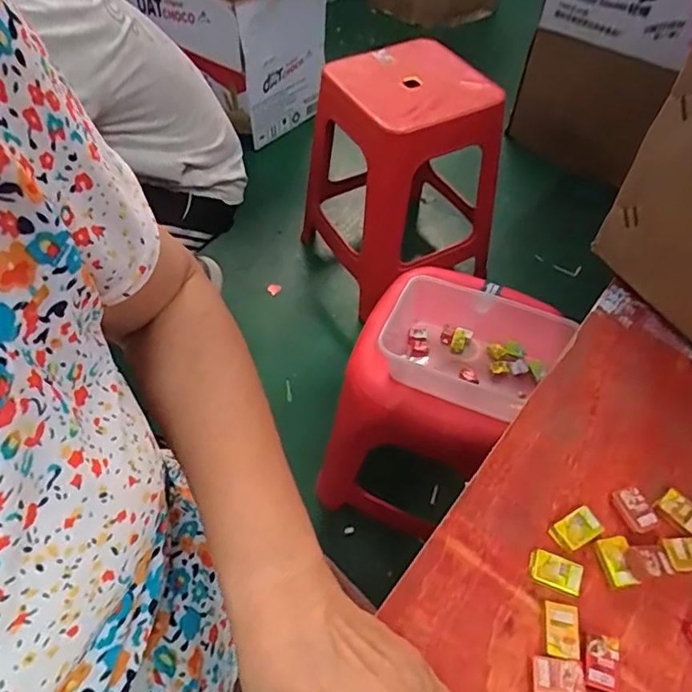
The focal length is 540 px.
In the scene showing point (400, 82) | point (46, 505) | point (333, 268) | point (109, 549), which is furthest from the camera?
point (333, 268)

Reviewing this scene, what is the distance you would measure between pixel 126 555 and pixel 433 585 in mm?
161

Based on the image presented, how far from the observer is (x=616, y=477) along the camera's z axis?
33.6 centimetres

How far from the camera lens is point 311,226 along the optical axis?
1.294 m

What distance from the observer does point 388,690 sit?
217 millimetres

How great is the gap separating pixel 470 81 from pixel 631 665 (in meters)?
0.922

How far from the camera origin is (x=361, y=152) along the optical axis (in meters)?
1.053

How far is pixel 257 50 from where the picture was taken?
4.363 ft

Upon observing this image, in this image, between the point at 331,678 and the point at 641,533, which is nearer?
the point at 331,678

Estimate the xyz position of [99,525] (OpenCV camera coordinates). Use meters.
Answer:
(-0.102, 0.075, 0.227)

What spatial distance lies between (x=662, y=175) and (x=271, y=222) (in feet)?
3.861

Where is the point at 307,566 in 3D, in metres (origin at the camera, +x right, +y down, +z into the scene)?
(-0.018, 0.103, 0.254)

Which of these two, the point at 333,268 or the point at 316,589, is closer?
the point at 316,589

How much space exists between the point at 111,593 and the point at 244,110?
1.408 metres

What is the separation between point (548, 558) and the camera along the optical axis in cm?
30.1

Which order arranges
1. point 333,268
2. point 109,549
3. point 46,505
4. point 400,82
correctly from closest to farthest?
point 46,505, point 109,549, point 400,82, point 333,268

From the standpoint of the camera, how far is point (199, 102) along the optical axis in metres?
0.907

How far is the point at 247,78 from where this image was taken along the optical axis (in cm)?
137.1

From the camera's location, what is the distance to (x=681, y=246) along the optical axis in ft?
1.232

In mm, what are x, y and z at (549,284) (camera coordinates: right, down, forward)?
(517, -155, 1381)

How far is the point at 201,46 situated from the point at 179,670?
1410 mm

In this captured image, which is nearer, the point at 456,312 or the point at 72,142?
the point at 72,142

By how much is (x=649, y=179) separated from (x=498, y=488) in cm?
23.2
